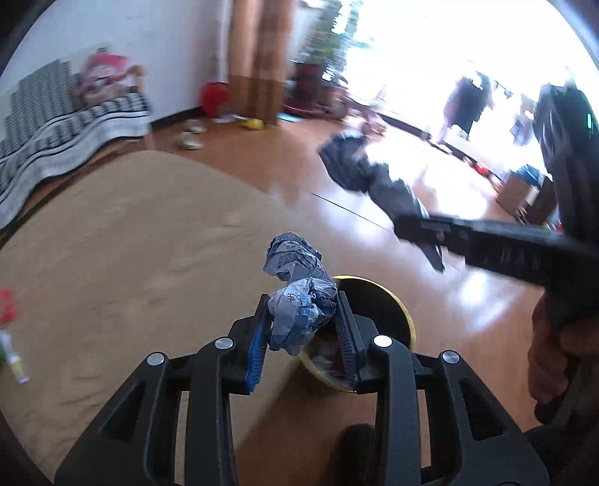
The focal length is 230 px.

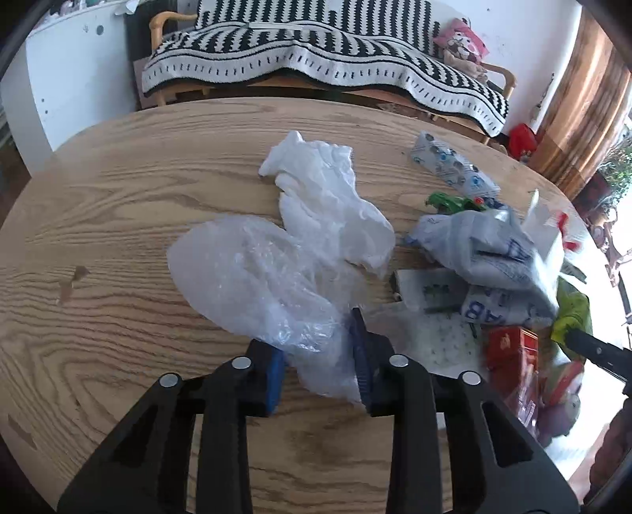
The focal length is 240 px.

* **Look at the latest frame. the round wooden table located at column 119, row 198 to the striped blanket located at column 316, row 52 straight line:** 0.83 m
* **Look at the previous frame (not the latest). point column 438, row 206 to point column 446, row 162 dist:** 1.22 m
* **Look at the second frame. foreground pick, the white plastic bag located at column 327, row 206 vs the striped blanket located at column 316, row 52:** The white plastic bag
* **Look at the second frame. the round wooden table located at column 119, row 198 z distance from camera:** 0.16 m
